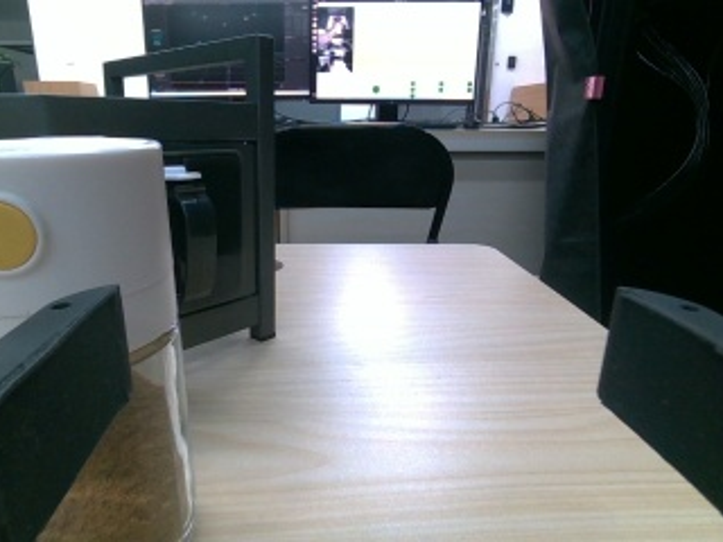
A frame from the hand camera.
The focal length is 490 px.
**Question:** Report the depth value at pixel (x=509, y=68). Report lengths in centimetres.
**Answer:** Close to 417.8 cm.

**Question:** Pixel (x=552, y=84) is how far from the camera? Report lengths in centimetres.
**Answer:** I'd estimate 133.4 cm.

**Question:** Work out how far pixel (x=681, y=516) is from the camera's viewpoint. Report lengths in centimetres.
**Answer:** Approximately 17.4 cm.

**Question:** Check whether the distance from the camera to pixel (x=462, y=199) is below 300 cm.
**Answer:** Yes

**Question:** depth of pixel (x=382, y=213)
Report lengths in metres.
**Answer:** Pixel (x=382, y=213) sits about 1.414 m away.

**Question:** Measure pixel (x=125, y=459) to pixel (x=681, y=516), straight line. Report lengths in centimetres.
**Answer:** Estimated: 17.8 cm.

